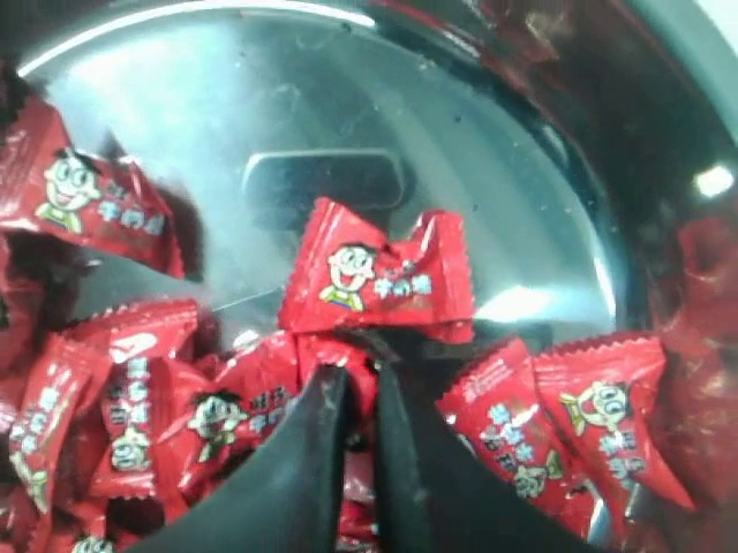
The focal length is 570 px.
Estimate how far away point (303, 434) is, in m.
0.086
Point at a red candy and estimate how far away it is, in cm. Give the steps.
Location: (354, 277)
Opposite edges: (296, 264), (468, 272)
Size in the image = sqrt((468 - 296)^2 + (272 - 264)^2) = 172 px
Real size ≈ 3.6 cm
Distance = focal length * real size / size in the image = 570 * 3.6 / 172 = 11.9 cm
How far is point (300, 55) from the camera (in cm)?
12.9
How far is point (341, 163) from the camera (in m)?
0.132
